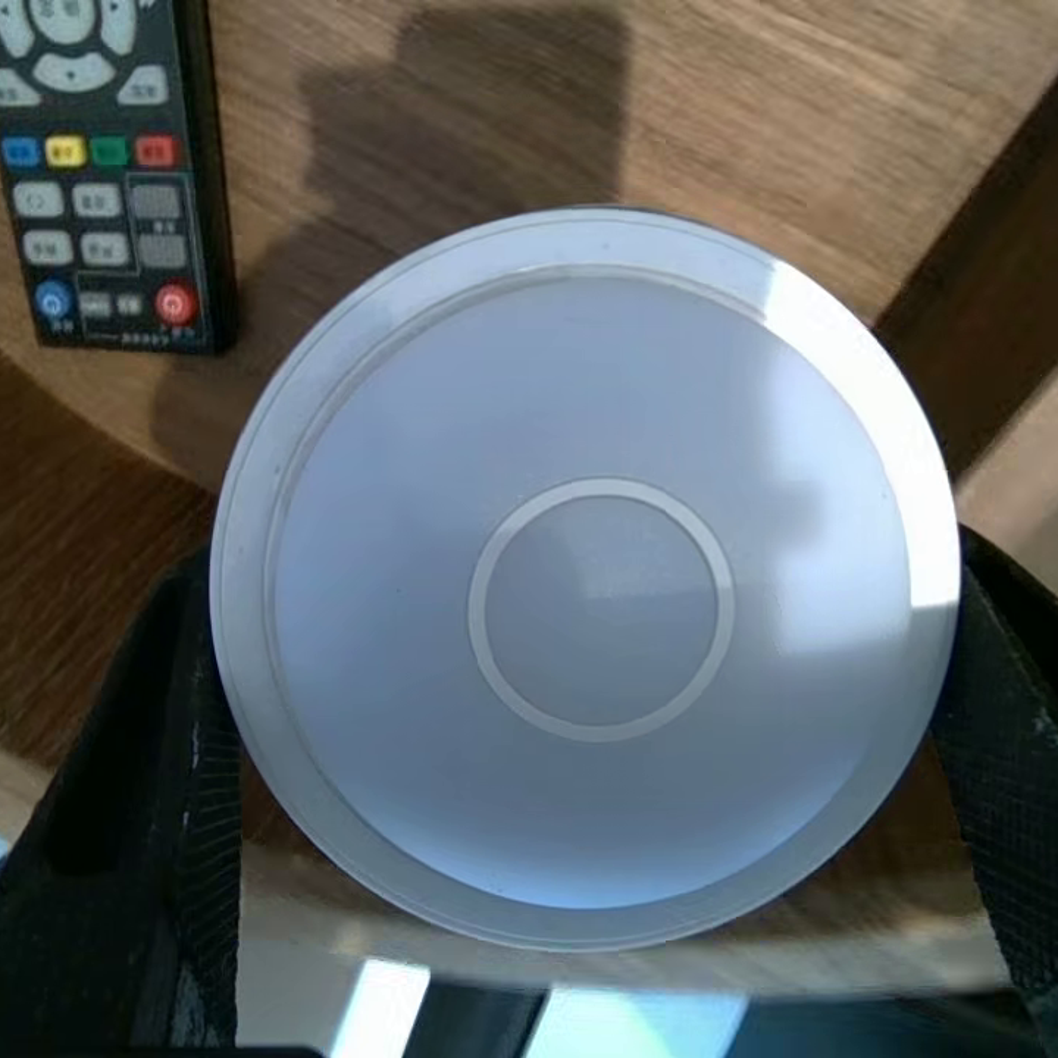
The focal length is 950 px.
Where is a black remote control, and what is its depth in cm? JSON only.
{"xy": [93, 63], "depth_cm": 19.3}
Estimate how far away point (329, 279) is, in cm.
22.0
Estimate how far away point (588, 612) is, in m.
0.090
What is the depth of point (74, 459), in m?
0.238
